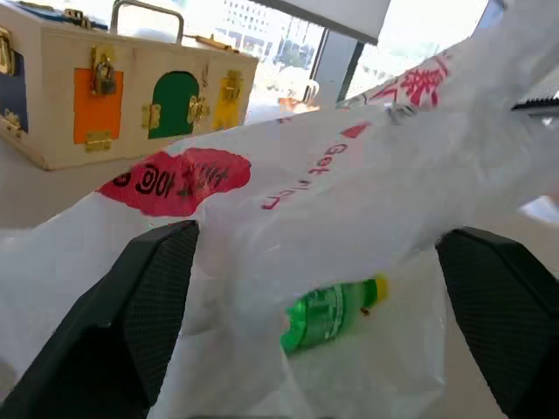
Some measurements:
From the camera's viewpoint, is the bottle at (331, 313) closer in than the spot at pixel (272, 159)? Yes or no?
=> no
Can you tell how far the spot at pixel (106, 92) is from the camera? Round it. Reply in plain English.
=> Its depth is about 36 centimetres.
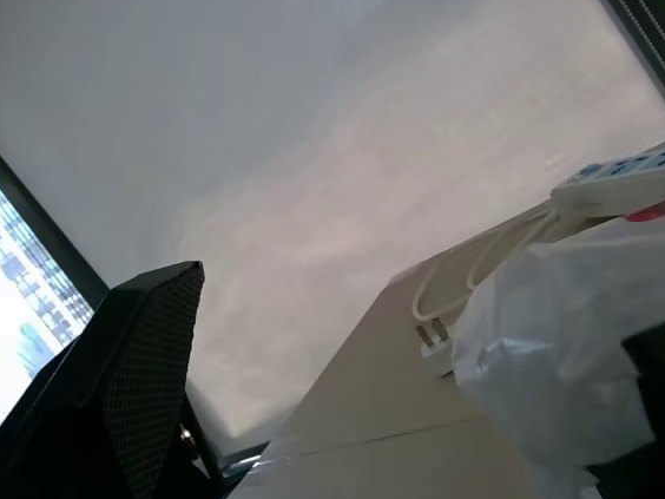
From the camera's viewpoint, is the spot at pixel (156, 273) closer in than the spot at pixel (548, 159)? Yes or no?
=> yes
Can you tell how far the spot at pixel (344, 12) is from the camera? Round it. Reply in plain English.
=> Its depth is about 74 centimetres.
